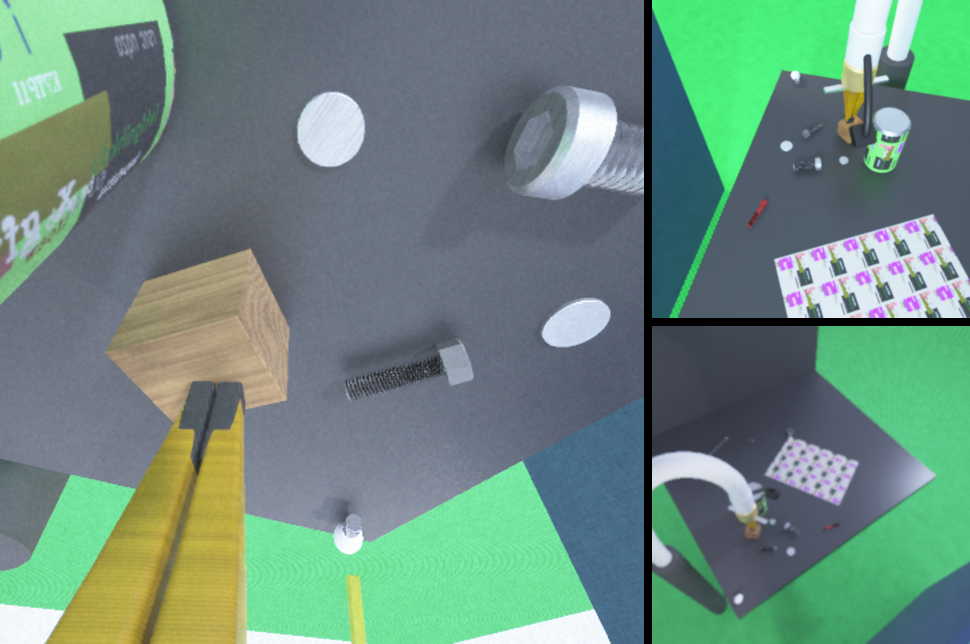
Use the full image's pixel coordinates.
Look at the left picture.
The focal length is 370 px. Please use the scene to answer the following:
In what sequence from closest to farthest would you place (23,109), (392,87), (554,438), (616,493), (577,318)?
(23,109)
(392,87)
(577,318)
(554,438)
(616,493)

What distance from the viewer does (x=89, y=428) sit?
0.188 m

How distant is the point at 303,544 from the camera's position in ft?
7.546

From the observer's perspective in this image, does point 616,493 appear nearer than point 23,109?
No

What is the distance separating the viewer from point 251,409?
183 millimetres

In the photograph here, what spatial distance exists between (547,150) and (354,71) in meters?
0.050

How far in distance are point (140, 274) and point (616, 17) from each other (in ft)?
0.490

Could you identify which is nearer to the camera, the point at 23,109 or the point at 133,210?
the point at 23,109

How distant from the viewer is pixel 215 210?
0.380 feet

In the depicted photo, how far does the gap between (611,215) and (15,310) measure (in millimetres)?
212

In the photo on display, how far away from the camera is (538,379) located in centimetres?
17.7

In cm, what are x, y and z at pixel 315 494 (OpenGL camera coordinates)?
(-0.5, -11.3, -24.5)

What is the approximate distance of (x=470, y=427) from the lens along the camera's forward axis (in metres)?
0.201

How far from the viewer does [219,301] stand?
0.106 meters

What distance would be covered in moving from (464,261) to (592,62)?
5.9cm

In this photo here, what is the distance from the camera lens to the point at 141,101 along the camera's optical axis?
2.77 inches

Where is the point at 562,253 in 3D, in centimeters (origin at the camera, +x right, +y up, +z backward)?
(8.3, 2.3, -13.3)
